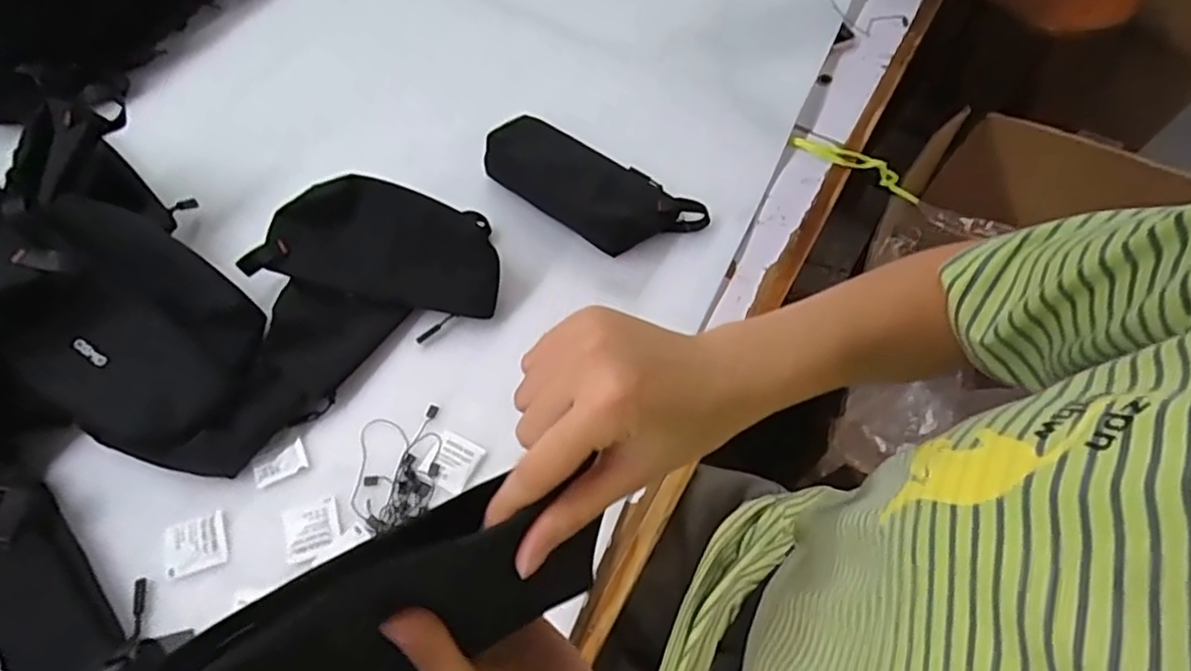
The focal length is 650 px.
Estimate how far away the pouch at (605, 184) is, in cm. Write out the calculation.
Endpoints: (498, 126), (696, 231)
Physical size: about 21.0 cm
Size in pixels = sqrt((696 - 498)^2 + (231 - 126)^2) = 224 px
Distance = focal length * physical size / size in pixels = 650 * 21.0 / 224 = 60.9 cm
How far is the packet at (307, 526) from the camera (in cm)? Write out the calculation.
Endpoints: (284, 539), (339, 522)
Physical size: about 4.3 cm
Size in pixels = sqrt((339 - 284)^2 + (539 - 522)^2) = 58 px
Distance = focal length * physical size / size in pixels = 650 * 4.3 / 58 = 48.2 cm
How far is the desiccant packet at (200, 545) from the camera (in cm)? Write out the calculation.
Endpoints: (163, 557), (227, 535)
Physical size: about 4.9 cm
Size in pixels = sqrt((227 - 163)^2 + (557 - 535)^2) = 68 px
Distance = focal length * physical size / size in pixels = 650 * 4.9 / 68 = 46.8 cm
